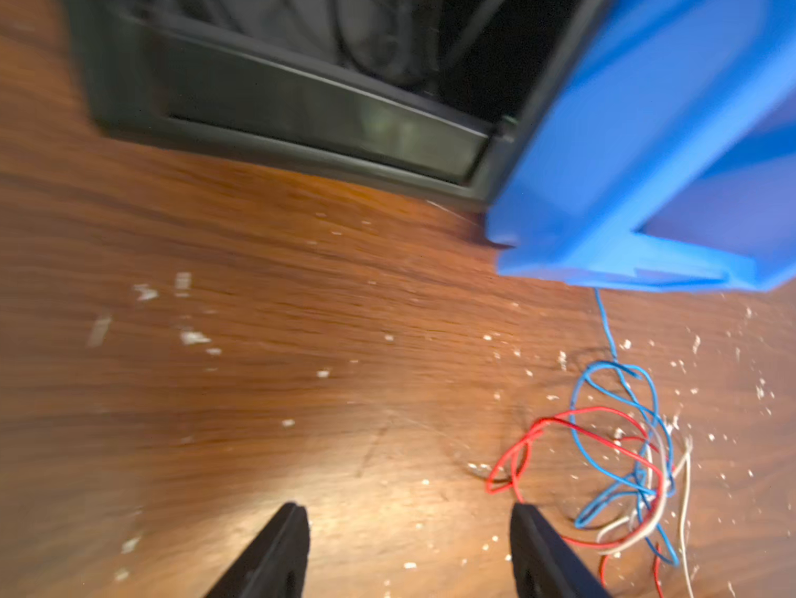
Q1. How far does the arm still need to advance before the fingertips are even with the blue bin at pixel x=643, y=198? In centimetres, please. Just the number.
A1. 3.7

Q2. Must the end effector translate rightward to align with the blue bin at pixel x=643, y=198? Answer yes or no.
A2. yes

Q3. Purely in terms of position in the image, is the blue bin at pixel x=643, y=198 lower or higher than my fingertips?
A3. higher

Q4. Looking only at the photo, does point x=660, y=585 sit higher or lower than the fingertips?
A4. lower

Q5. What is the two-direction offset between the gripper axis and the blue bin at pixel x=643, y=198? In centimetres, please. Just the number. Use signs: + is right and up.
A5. 6.5, 7.0

